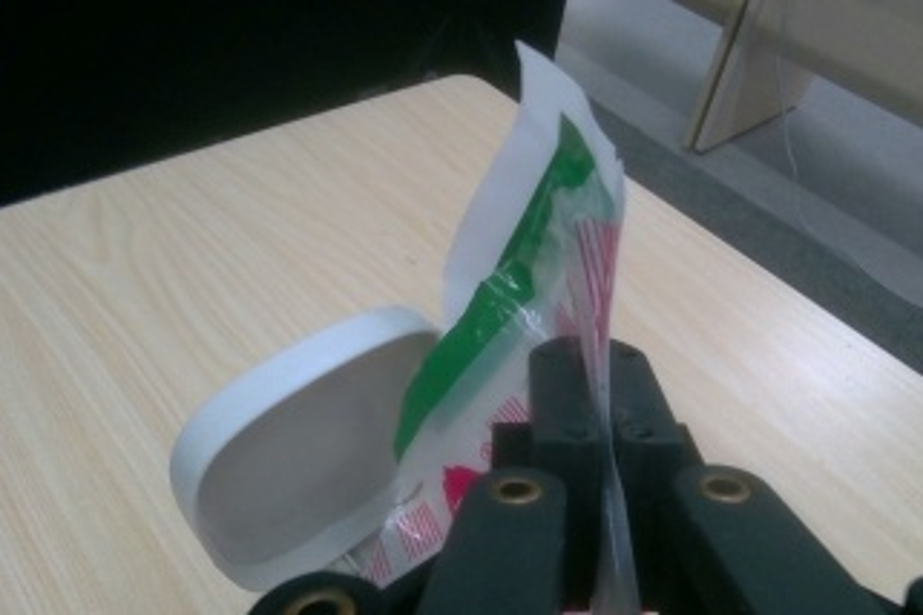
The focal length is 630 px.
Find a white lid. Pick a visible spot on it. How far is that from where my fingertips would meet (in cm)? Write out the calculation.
Where the fingertips would meet: at (571, 381), depth ~ 11.2 cm
White lid: at (283, 464), depth ~ 14.2 cm
Ahead = object depth - fingertip depth = 14.2 - 11.2 = 3.0 cm
Right of the fingertips ~ -6.3 cm
Down from the fingertips ~ 2.1 cm
Distance = sqrt(ahead**2 + right**2 + down**2) = sqrt(3.0**2 + (-6.3)**2 + 2.1**2) = 7.3 cm
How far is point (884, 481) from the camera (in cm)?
35.2
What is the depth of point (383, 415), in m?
0.163
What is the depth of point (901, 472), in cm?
35.8
